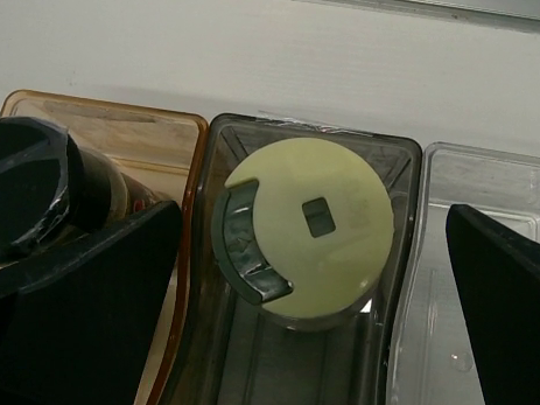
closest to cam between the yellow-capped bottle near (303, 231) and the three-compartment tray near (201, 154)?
yellow-capped bottle
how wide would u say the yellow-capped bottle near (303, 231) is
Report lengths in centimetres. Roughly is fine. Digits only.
5
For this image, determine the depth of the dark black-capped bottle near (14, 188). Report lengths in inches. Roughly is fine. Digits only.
5
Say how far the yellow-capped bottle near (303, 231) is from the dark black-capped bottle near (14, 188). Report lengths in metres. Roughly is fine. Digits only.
0.08
